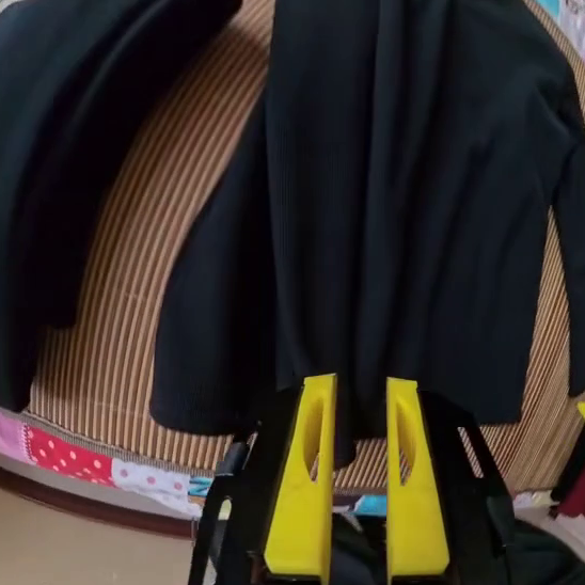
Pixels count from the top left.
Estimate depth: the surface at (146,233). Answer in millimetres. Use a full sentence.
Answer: The z-distance from the camera to the surface at (146,233) is 266 millimetres.
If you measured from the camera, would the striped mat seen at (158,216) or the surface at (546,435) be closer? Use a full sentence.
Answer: Comparing how far the striped mat seen at (158,216) and the surface at (546,435) are from the camera, the nearer is the striped mat seen at (158,216).
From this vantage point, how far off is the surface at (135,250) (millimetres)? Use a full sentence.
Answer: From the viewpoint of this photo, the surface at (135,250) is 266 millimetres away.
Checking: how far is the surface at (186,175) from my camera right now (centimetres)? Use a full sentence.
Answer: The surface at (186,175) is at a depth of 26.7 centimetres.
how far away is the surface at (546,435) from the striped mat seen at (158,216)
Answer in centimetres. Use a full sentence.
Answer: The distance separating the striped mat seen at (158,216) and the surface at (546,435) is roughly 71.6 centimetres.
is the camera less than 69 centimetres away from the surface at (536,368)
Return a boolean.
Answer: True
